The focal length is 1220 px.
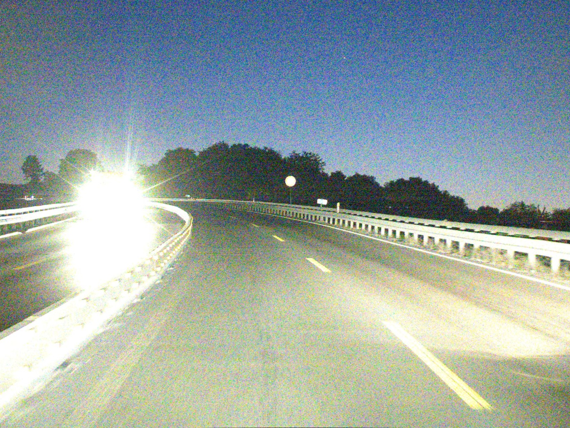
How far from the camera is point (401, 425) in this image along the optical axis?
8.24m

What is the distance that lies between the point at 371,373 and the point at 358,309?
19.9ft

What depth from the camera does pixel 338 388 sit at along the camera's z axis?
9.72 metres

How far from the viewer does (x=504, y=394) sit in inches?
377

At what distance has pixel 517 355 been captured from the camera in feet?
39.6

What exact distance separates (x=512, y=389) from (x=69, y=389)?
3536mm

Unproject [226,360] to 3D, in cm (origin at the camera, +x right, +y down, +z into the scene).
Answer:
(-54, 134, 1131)

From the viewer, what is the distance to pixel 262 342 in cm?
1271

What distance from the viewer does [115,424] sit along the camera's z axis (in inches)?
321

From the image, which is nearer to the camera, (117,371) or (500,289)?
(117,371)

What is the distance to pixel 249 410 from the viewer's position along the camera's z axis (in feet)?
28.6

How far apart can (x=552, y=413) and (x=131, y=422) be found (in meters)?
3.02

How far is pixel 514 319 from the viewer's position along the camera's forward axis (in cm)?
1557

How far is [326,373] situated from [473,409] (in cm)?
201

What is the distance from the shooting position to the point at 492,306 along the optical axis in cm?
1748

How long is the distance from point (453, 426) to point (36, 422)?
2.83m

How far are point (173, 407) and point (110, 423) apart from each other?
72cm

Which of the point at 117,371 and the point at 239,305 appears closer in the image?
the point at 117,371

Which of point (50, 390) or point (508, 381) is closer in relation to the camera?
point (50, 390)

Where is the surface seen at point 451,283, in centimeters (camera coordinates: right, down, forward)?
(297, 123, 2173)

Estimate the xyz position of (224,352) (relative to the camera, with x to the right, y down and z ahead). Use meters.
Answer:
(-0.59, 1.33, 11.89)

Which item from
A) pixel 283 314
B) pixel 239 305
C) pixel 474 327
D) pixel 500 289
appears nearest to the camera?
pixel 474 327

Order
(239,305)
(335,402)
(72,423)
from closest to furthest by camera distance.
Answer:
(72,423)
(335,402)
(239,305)
